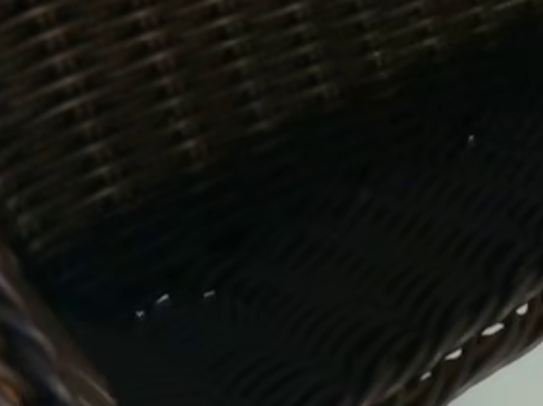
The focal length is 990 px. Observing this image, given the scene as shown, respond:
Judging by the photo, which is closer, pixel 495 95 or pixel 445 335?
pixel 445 335

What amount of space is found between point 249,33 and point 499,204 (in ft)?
0.255

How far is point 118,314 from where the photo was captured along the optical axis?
249 mm

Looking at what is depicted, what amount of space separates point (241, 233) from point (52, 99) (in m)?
0.057

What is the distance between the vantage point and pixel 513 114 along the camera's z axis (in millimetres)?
287

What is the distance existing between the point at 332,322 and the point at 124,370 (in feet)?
0.148

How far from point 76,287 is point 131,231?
19mm

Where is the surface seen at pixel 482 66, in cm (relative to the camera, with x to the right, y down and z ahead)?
(6.2, -4.0, 29.1)

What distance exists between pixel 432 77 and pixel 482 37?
0.021 m

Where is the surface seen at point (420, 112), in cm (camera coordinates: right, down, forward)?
(4.2, -2.6, 28.3)

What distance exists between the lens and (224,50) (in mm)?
258

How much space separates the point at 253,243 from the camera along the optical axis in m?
0.261

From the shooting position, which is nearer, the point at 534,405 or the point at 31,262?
the point at 31,262

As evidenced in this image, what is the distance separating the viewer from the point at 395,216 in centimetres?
25.4

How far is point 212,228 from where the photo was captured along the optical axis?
10.18 inches

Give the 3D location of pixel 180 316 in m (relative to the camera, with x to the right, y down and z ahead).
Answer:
(-0.022, 0.027, 0.243)

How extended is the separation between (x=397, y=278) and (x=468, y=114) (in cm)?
8.0

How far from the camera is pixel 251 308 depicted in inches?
9.26

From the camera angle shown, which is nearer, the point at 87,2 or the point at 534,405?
the point at 87,2

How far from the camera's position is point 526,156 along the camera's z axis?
263 mm

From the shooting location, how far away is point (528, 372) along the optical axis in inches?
13.02
